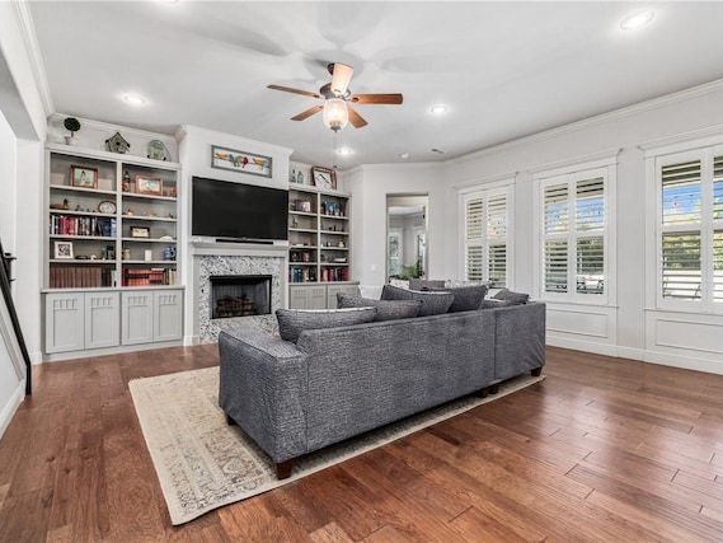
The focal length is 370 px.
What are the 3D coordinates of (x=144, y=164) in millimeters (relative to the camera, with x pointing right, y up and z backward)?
(-2891, 1426, -5009)

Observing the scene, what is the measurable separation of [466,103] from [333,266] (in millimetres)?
3890

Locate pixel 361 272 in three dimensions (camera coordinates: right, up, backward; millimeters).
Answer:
(13, -23, -6871)

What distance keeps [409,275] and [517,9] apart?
6.35 m

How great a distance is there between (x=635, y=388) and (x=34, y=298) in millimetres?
6168

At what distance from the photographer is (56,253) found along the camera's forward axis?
4664 mm

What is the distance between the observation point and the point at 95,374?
3.76 meters

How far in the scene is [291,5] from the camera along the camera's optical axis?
8.87ft

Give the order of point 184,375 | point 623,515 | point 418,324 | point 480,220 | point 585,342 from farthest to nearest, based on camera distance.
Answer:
point 480,220, point 585,342, point 184,375, point 418,324, point 623,515

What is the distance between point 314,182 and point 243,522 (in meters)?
5.98

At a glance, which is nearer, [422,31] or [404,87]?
[422,31]

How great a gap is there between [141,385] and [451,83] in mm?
4168

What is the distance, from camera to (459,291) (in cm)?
299

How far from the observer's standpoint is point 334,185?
23.5 feet

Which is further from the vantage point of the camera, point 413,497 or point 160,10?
point 160,10

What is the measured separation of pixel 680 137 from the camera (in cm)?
391

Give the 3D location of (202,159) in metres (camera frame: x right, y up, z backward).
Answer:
(-2.20, 1.56, -5.19)

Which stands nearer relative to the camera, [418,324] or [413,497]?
[413,497]

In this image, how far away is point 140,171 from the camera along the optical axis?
17.3ft

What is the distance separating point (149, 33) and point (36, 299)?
3101mm

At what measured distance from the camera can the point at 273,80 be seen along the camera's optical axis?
3.79 meters

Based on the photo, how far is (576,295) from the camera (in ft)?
15.8

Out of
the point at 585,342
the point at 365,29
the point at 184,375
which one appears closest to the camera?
the point at 365,29
